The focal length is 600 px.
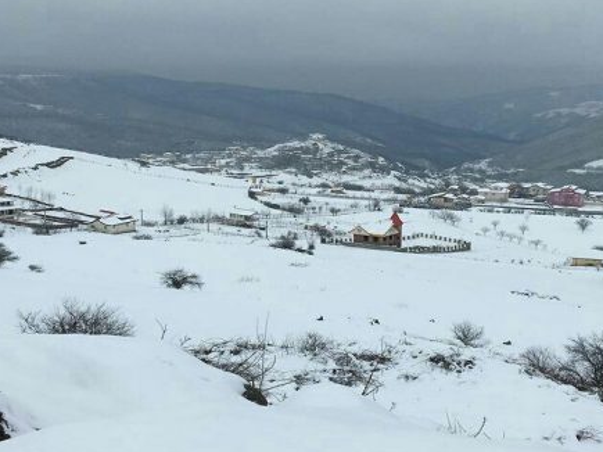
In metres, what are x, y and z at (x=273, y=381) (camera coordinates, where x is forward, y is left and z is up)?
(9.40, 0.42, -2.41)

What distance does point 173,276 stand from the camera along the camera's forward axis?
1121 inches

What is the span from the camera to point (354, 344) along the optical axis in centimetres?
1709

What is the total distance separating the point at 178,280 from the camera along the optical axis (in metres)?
28.1

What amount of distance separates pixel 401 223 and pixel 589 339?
43.3 metres

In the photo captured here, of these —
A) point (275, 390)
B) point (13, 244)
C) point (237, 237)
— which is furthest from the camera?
point (237, 237)

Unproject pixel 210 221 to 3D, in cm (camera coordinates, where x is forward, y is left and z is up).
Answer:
(7292, 1090, 61)

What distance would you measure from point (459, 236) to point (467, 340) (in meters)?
48.6

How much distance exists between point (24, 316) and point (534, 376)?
13628mm

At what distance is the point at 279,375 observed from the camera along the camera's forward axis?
11738 mm

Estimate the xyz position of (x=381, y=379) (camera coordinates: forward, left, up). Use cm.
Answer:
(1289, -174, -328)

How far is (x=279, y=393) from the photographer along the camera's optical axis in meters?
8.31

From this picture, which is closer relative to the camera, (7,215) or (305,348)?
(305,348)

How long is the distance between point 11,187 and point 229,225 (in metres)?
30.7

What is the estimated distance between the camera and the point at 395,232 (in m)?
64.3

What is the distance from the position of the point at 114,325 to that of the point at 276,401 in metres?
11.0

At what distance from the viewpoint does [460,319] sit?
27806 millimetres

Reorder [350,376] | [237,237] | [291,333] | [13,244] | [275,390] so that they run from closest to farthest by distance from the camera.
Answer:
[275,390], [350,376], [291,333], [13,244], [237,237]

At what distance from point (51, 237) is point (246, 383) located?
42501 millimetres

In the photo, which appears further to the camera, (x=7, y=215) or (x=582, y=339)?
(x=7, y=215)

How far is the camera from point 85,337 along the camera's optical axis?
19.9ft

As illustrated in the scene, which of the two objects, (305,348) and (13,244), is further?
(13,244)

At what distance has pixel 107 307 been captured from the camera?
69.1 ft
